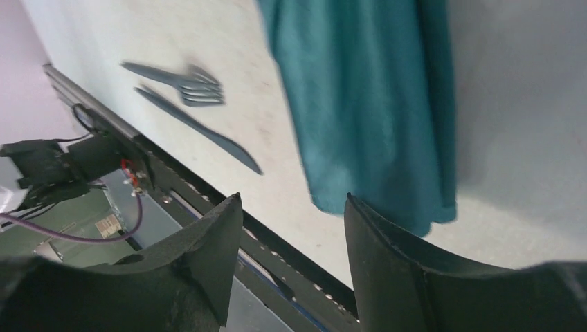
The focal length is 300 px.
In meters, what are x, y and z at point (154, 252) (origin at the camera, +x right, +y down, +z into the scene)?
(-0.038, 0.023, 0.080)

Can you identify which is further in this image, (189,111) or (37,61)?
(37,61)

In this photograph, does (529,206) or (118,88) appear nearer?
(529,206)

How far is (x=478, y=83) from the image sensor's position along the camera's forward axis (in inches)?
4.50

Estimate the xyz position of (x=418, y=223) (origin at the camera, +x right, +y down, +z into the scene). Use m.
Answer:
(0.054, 0.025, 0.131)

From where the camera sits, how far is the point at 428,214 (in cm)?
13.1

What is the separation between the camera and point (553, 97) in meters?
0.101

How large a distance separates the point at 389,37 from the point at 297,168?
0.122m

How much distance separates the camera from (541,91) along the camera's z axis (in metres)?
0.103

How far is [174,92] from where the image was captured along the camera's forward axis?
284 mm

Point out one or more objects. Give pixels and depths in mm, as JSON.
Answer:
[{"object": "black rail", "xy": [207, 193], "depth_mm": 351}]

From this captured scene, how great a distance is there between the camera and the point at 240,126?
0.237 m

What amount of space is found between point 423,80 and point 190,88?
186mm

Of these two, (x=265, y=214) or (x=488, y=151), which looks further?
(x=265, y=214)

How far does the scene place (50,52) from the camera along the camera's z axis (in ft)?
1.709

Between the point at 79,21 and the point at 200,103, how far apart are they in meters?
0.254

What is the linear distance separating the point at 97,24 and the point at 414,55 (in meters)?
0.365

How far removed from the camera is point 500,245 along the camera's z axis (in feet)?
0.456
